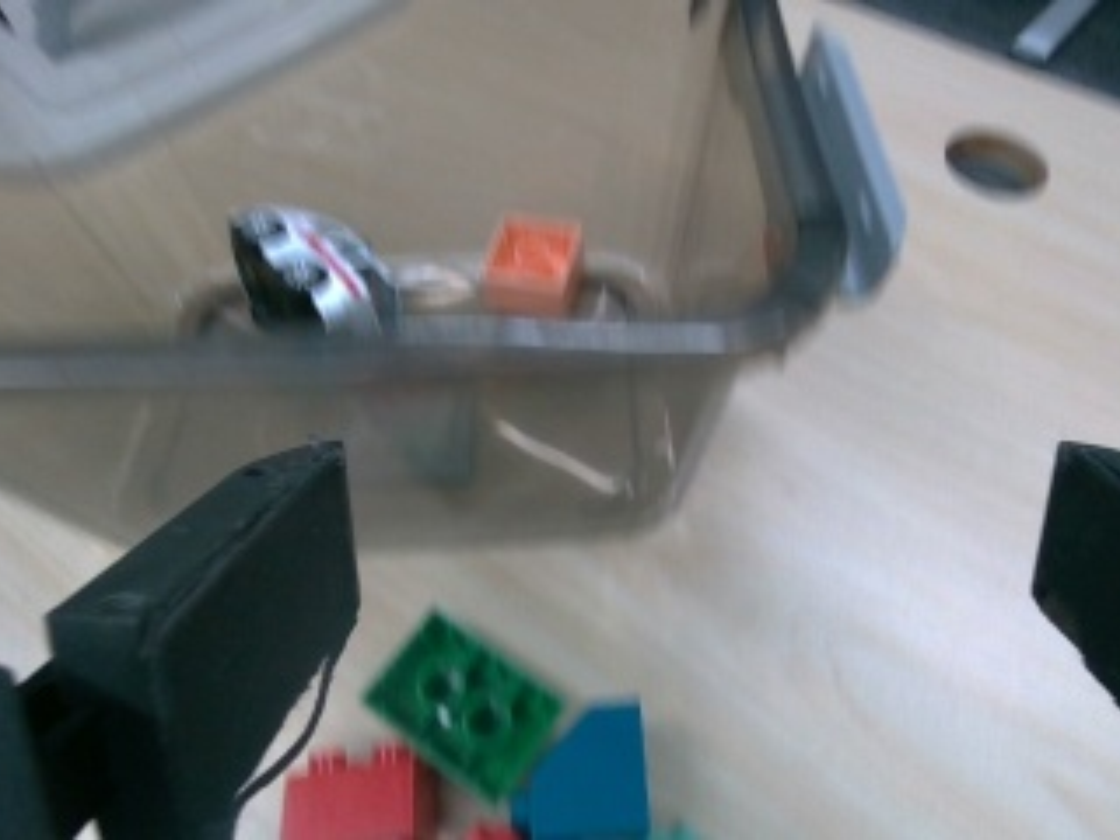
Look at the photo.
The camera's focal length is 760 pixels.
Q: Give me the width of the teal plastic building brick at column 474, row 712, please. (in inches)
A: 1.2 in, roughly.
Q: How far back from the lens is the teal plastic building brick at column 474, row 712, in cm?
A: It's roughly 20.6 cm from the lens.
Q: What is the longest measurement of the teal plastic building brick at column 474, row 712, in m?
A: close to 0.048 m
